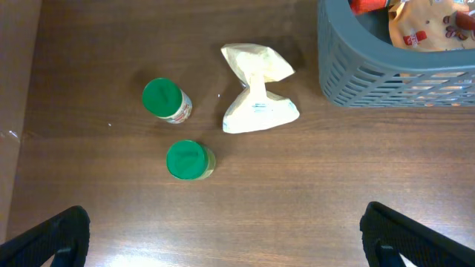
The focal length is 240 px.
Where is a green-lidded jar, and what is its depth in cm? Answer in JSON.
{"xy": [190, 156], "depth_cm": 39.0}
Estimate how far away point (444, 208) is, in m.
0.400
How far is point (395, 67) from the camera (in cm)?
17.8
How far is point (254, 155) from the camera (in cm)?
46.0
